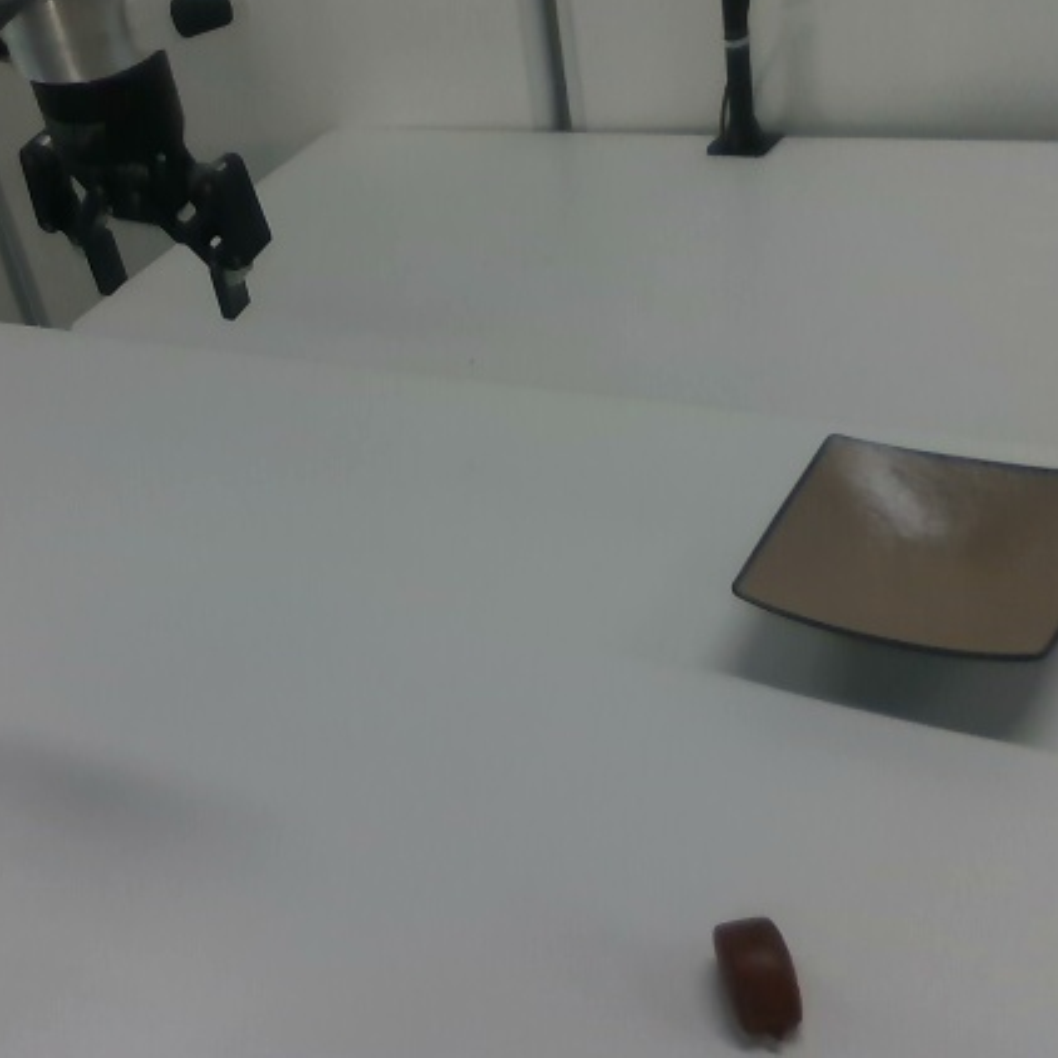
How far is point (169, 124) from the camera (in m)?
0.835
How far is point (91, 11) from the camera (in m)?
0.766
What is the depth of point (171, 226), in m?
0.865
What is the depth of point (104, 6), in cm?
76.8
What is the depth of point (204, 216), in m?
0.876
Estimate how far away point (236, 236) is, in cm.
85.4
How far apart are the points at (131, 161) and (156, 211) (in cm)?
4.0
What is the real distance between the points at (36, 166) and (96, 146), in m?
0.086
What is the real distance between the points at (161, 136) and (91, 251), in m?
0.119
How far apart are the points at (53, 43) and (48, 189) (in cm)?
14.1
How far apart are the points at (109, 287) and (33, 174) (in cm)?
8.5
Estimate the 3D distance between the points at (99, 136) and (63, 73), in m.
0.042
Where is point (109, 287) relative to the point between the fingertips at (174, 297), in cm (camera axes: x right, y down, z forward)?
-4.2, -0.7, 1.1
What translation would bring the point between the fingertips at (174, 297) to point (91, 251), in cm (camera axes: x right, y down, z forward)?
-4.8, -2.6, -1.1
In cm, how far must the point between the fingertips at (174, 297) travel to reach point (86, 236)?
6.3
